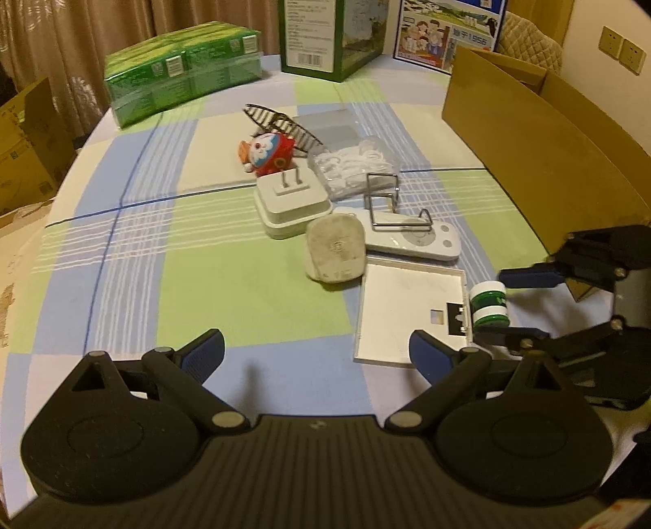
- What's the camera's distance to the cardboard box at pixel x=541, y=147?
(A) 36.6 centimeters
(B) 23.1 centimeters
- B
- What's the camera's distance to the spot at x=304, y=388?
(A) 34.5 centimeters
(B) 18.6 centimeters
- B
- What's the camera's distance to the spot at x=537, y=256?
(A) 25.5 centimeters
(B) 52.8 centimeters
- A
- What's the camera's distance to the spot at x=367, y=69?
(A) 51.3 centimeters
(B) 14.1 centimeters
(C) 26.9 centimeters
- A
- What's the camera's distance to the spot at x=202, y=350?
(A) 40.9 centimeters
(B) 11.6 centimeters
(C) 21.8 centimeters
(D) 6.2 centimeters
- B
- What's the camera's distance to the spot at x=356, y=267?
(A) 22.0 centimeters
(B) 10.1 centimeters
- A
